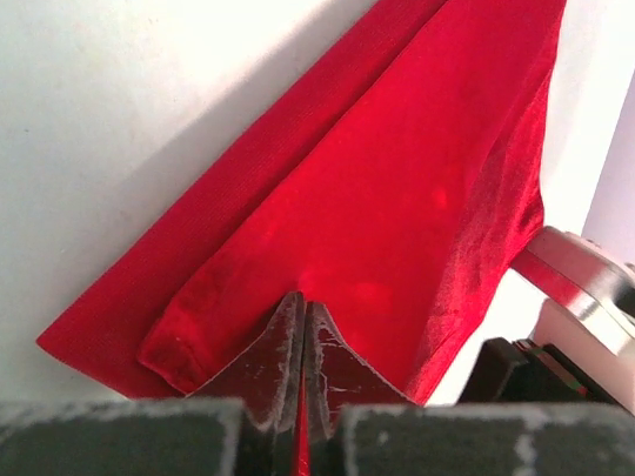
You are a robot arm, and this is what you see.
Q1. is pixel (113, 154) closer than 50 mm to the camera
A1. no

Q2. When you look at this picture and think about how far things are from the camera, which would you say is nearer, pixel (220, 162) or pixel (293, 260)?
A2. pixel (220, 162)

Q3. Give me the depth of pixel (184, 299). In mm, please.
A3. about 107 mm

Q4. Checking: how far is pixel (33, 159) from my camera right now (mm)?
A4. about 79 mm

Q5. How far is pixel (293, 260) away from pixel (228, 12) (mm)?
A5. about 64 mm

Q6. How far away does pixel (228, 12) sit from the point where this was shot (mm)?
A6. about 99 mm

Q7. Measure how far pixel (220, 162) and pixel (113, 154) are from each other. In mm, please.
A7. about 25 mm

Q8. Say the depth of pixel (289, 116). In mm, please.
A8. about 119 mm

